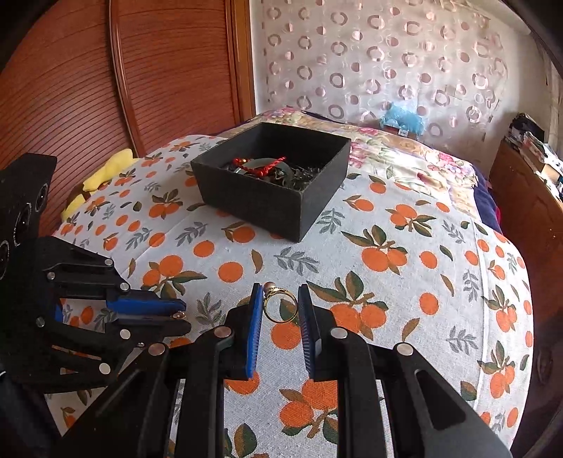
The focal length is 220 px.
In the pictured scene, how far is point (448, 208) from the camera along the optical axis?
0.218 metres

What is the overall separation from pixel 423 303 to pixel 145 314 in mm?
215

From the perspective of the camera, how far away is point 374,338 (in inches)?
5.18

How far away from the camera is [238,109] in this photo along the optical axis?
119.8cm

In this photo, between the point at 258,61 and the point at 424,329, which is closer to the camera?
the point at 424,329

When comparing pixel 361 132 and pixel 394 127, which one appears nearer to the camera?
pixel 361 132

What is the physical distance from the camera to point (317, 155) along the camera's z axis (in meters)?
0.248

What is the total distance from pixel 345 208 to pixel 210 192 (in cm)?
14.3

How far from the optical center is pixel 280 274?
173 millimetres

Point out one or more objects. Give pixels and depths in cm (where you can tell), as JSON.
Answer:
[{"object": "patterned curtain", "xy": [387, 53]}, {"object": "wooden headboard", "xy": [123, 70]}, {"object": "orange-print bedspread", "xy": [405, 282], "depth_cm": 16.0}, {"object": "pearl", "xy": [280, 307], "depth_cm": 15.4}, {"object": "black jewelry box", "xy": [271, 183]}, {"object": "yellow cloth", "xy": [102, 173], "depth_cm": 48.0}]

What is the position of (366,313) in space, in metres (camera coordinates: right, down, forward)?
(0.064, 0.056, 0.145)

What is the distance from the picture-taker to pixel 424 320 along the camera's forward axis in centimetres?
13.4

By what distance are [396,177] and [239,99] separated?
105.2 centimetres

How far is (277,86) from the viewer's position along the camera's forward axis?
1804mm

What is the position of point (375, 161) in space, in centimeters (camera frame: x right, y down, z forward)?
(43.2, -34.4, 87.7)

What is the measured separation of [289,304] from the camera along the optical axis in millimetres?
155

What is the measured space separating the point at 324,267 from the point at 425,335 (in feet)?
0.337

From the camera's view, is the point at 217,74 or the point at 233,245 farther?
the point at 217,74
